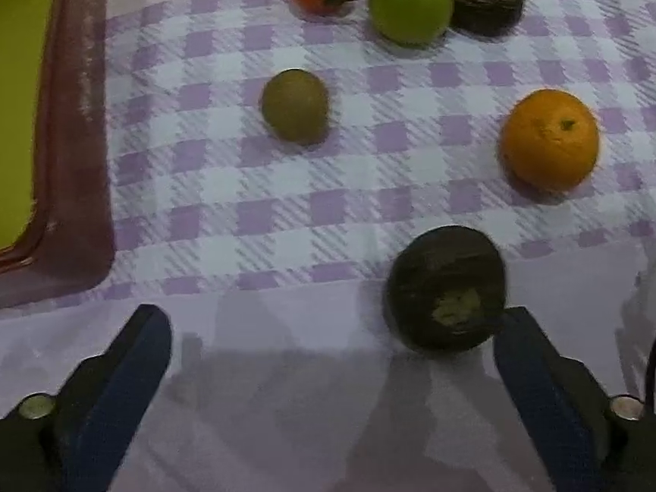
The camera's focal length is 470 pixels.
Tallying items from right to left across the image, does the dark round fruit at (447, 287) get tallied before the small brownish fruit at (295, 106)?
yes
After a pan to centre the open maroon tin at (79, 124) that goes twice as far as needed, on which side of centre does the open maroon tin at (79, 124) end up, left or right?
right
Picture a shutter sliding up over the image from the bottom. Which gets covered first: the dark round fruit at (447, 287) or the small brownish fruit at (295, 106)?
the dark round fruit
Which way could the dark round fruit at (447, 287) slide in the image and risk hitting the small brownish fruit at (295, 106), right or left?
left
